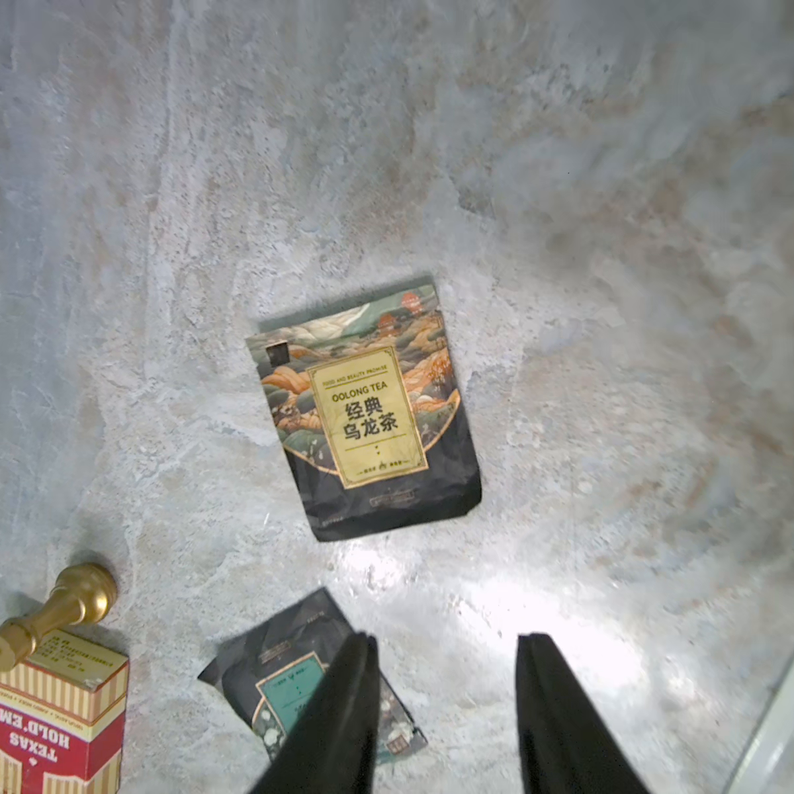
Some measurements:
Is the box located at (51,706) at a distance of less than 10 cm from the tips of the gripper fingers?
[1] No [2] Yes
[1]
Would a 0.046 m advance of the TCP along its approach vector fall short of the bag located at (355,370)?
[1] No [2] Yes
[2]
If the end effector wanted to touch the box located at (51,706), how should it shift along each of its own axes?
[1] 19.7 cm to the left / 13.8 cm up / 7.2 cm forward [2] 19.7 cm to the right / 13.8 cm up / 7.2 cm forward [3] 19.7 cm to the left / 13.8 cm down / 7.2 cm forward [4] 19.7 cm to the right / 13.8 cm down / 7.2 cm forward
[3]
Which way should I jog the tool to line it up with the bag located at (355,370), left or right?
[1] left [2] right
[1]
